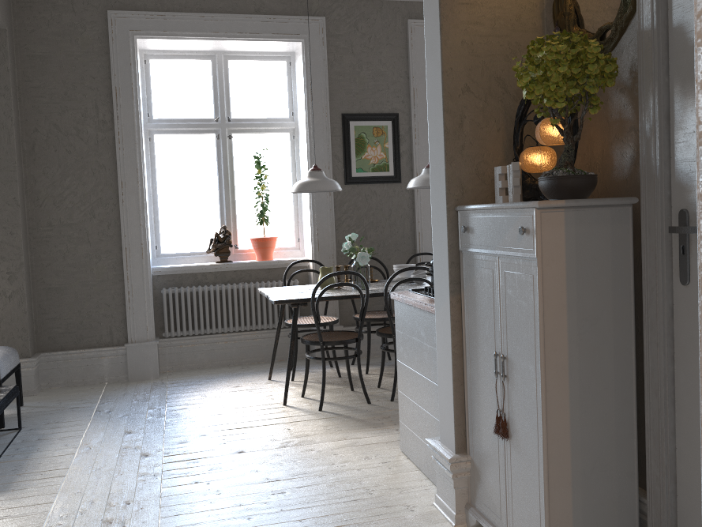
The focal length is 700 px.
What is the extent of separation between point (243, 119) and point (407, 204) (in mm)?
1655

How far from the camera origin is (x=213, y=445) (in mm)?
4011

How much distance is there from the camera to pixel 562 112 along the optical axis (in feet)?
7.79

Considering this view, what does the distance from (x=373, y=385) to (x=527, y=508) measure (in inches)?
114

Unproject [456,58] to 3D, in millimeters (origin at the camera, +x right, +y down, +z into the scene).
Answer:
(417, -810, 2742)

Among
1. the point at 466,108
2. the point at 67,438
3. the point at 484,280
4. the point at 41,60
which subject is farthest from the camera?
the point at 41,60

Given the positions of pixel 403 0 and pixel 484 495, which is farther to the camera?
pixel 403 0

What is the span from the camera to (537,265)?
85.3 inches

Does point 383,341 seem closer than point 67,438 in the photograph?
No

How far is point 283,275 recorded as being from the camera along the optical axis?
625cm

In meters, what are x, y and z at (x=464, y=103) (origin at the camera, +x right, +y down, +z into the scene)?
(0.45, -0.63, 2.76)

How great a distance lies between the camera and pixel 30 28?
5449mm

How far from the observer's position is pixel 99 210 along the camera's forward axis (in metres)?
5.65

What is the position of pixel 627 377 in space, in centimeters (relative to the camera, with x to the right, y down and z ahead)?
(90, 37, 226)

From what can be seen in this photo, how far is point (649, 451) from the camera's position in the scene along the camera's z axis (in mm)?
2266

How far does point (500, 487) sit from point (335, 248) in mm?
3735

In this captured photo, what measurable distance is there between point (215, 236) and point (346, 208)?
117 cm

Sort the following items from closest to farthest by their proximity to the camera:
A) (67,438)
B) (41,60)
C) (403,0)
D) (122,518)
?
(122,518)
(67,438)
(41,60)
(403,0)

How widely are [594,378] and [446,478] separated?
922 mm

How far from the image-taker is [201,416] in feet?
15.1

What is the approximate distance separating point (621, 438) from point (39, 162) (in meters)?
4.85

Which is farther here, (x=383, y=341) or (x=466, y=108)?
(x=383, y=341)

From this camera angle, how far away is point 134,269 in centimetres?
571
